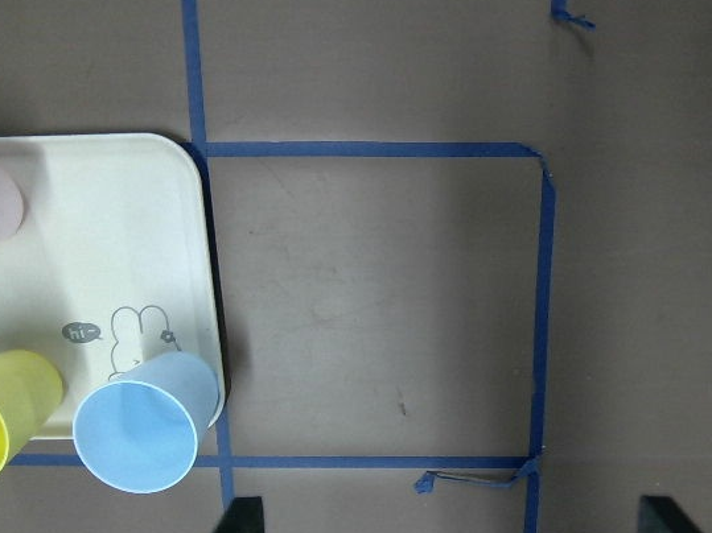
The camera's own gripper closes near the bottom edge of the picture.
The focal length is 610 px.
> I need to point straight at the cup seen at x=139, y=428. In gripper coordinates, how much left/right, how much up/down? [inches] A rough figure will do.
left 8 inches, then down 3 inches
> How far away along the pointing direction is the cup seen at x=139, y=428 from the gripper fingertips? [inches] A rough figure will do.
10 inches
